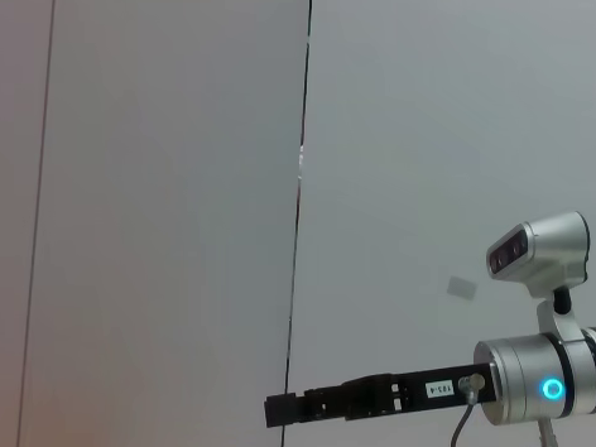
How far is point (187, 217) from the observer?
69.6cm

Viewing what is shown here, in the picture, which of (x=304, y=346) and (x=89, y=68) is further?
(x=304, y=346)

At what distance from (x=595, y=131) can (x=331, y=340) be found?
35.7 centimetres

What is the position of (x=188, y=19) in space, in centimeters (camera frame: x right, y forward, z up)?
(-9.7, 69.3, 18.2)

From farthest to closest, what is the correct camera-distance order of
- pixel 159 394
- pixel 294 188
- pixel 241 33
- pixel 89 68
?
pixel 294 188
pixel 241 33
pixel 159 394
pixel 89 68

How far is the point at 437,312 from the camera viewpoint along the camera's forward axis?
2.693 ft

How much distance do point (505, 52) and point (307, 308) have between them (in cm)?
35.5

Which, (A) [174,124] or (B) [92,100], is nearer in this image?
(B) [92,100]

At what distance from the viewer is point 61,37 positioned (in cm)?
55.7

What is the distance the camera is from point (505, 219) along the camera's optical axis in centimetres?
80.3

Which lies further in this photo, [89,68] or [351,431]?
[351,431]

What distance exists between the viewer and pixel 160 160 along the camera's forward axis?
2.167 feet

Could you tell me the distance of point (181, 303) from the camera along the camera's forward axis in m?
0.690

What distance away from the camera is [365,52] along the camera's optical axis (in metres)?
0.875

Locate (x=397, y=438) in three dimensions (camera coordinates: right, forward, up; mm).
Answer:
(107, 826, -232)

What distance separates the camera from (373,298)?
848 millimetres

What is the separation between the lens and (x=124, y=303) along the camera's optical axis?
0.621 metres

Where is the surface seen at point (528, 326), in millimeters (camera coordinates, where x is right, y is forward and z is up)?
(237, 786, -106)

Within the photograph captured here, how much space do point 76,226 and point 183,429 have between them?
0.231 meters

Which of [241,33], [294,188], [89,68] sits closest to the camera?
[89,68]

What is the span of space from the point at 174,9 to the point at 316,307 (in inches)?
14.38

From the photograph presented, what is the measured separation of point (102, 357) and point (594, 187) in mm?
501

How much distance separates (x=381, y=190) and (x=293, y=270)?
0.455ft
